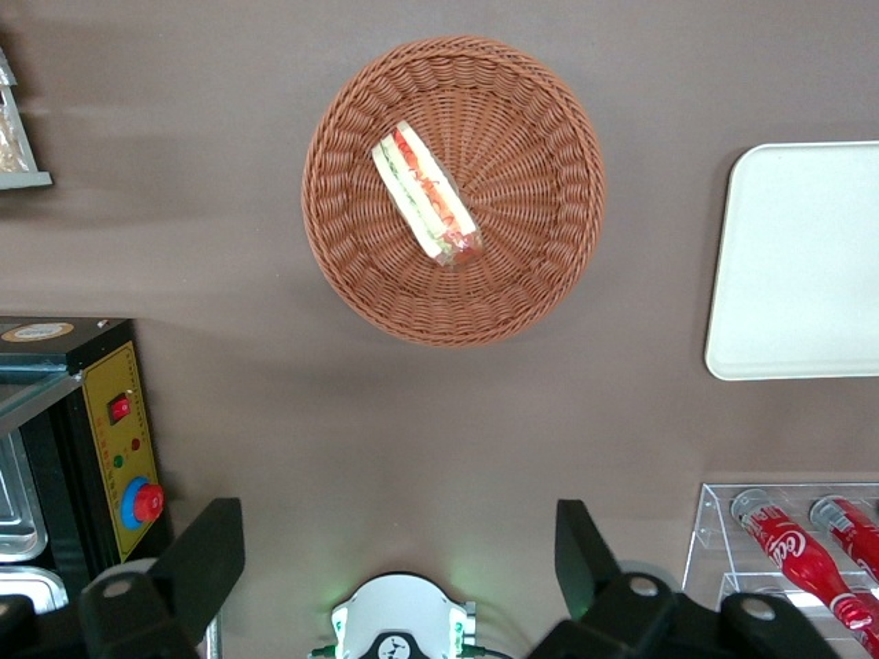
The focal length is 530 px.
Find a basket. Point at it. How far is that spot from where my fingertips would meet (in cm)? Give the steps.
Where the fingertips would meet: pixel (403, 507), depth ≈ 16.3 cm
Basket: pixel (492, 113), depth ≈ 52.4 cm
Ahead = object depth − fingertip depth = 52.4 − 16.3 = 36.1 cm
Right of the fingertips ≈ 6.1 cm
Down from the fingertips ≈ -27.3 cm
Total distance = √(ahead² + right² + down²) = √(36.1² + 6.1² + (-27.3)²) = 45.7 cm
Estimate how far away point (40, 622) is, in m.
0.101
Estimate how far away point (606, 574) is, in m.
0.112
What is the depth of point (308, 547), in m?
0.707
